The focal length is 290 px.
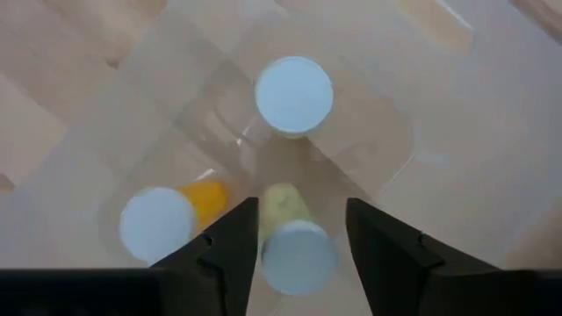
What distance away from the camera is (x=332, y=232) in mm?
166

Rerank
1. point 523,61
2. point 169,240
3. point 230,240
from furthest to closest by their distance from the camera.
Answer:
point 523,61 > point 169,240 > point 230,240

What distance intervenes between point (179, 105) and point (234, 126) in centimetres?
3.4

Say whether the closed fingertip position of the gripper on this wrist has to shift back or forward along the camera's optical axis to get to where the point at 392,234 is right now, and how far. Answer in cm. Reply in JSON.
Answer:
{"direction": "back", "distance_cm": 3.4}

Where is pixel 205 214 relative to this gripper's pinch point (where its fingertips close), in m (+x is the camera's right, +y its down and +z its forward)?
(-0.044, 0.007, 0.022)

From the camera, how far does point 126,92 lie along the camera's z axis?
166 millimetres

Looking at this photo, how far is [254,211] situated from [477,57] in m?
0.160

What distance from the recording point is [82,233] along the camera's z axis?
168mm

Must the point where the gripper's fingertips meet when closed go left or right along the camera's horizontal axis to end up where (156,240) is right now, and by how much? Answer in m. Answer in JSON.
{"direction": "left", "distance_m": 0.056}

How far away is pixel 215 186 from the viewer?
16.1 centimetres

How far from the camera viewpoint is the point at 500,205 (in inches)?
6.43

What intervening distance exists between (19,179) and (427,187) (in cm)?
24.1

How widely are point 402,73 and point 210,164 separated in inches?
4.86

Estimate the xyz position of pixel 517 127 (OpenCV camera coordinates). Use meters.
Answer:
(0.138, -0.018, 0.162)

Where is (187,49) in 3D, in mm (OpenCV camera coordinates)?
(-53, -64, 165)

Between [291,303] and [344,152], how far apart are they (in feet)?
0.311

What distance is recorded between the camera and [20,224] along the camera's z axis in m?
0.168

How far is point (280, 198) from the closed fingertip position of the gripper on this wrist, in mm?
40

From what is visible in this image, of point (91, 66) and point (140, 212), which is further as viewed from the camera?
point (91, 66)

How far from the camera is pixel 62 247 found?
0.550ft

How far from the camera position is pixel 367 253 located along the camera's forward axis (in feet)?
0.283

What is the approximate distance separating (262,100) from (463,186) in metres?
0.135

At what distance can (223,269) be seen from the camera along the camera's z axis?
0.059 metres

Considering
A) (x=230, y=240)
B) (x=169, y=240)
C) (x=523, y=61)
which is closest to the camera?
(x=230, y=240)

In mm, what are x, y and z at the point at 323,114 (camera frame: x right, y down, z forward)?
(15, -15, 98)

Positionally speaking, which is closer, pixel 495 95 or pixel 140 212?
pixel 140 212

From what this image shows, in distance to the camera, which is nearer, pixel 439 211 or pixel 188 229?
pixel 188 229
